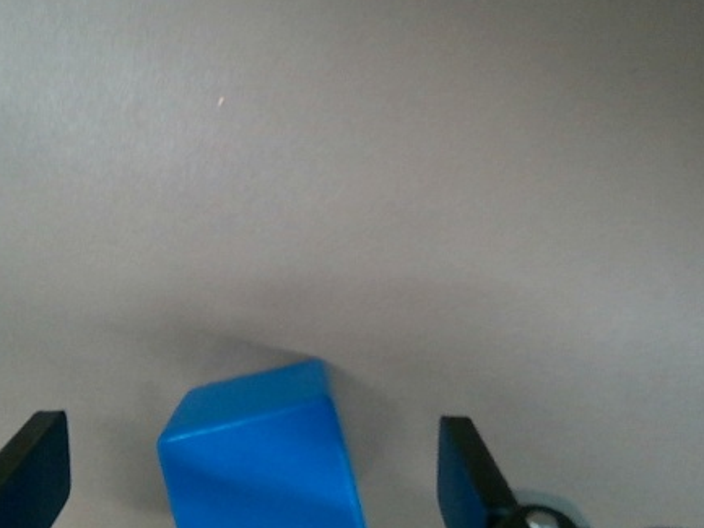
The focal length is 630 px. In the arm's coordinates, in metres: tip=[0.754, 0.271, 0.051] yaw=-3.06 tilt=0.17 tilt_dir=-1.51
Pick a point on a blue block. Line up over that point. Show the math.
Blue block: pixel (262, 493)
Going straight down, the gripper lands at: (260, 430)
Gap right in the picture ≈ 0.000 m
Gap up in the picture ≈ -0.016 m
Picture right, in the arm's axes = (cos(yaw), sin(yaw)) = (cos(-3.06), sin(-3.06)) = (-0.997, -0.082)
Picture up, in the arm's axes = (-sin(yaw), cos(yaw)) = (0.082, -0.997)
Move = gap right × picture right + gap up × picture up = 0.000 × (-0.997, -0.082) + (-0.016) × (0.082, -0.997) = (-0.001, 0.016) m
Goal = tip + move = (0.754, 0.271) + (-0.001, 0.016) = (0.753, 0.287) m
Length of the move = √((-0.001)² + 0.016²) = 0.016 m
Already lined up (within 0.02 m)? 0.016 < 0.02, so yes
